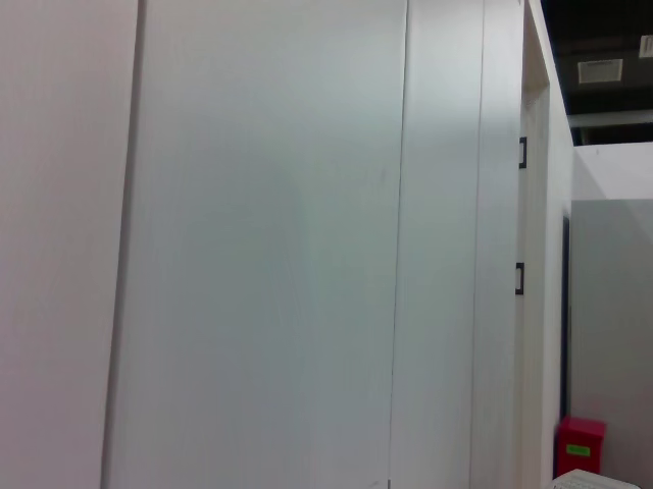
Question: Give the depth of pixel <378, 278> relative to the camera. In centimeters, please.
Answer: ~56.0 centimetres

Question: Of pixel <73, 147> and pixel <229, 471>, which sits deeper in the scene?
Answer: pixel <229, 471>

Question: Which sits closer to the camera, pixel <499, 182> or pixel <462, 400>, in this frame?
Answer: pixel <462, 400>

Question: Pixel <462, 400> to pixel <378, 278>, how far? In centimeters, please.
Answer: ~37.1 centimetres

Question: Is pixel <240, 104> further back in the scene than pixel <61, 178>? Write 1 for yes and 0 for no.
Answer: 1

